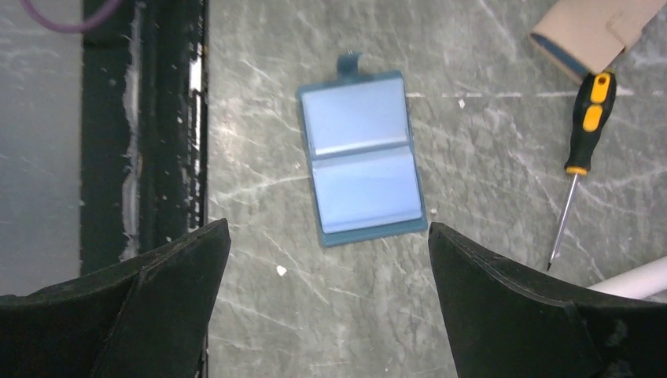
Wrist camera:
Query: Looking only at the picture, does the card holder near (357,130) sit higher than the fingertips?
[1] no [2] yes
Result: 2
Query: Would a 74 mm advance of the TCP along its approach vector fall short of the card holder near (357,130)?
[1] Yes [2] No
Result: 1
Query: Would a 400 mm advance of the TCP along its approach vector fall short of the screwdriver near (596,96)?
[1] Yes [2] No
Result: 2
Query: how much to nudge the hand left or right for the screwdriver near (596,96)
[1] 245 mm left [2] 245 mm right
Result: 2
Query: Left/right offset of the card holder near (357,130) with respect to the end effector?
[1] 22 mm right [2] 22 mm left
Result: 1
